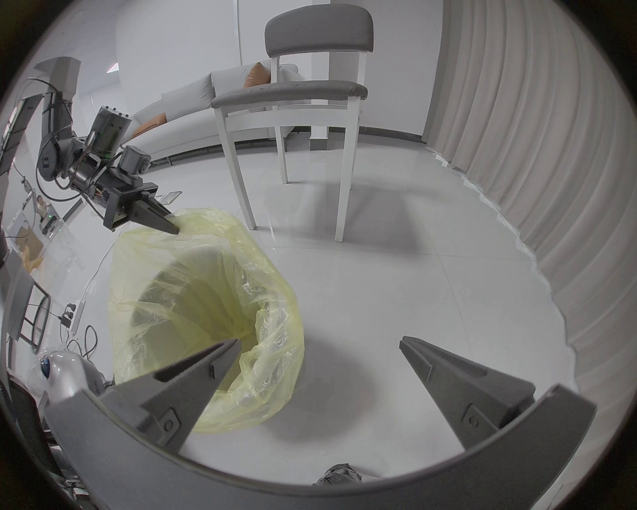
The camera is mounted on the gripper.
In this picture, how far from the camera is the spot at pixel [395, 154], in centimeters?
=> It's about 126 centimeters away.
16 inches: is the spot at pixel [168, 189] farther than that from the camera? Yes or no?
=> Yes.
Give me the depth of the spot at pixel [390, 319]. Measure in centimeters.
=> Roughly 41 centimeters from the viewpoint.
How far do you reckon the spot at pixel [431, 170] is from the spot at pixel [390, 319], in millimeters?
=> It comes to 1272 millimeters.
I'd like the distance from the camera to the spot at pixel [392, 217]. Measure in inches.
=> Somewhere near 26 inches.
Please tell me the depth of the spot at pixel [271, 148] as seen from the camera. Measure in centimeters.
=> Around 131 centimeters.
